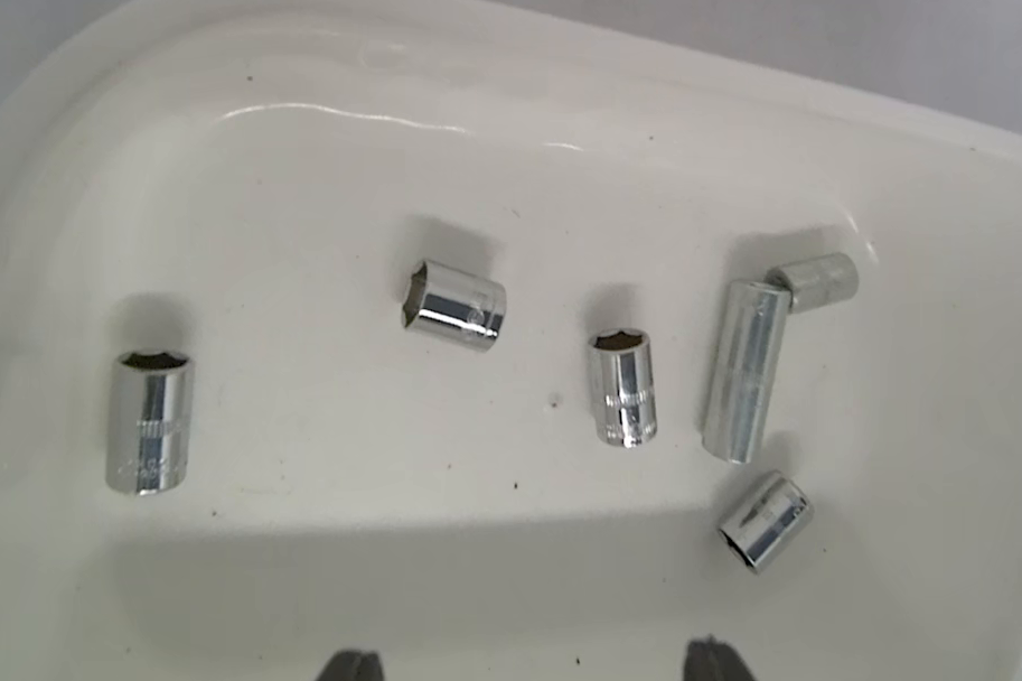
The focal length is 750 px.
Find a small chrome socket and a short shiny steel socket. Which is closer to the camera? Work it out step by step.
Small chrome socket: at (450, 305), depth: about 18.1 cm
Short shiny steel socket: at (152, 379), depth: about 15.3 cm
Compare the depths: 15.3 < 18.1
Closer to the camera: short shiny steel socket
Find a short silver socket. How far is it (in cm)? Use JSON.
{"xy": [824, 281], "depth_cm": 21.8}
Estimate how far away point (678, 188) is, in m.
0.205
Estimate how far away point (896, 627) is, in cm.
22.0
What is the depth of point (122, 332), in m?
0.161
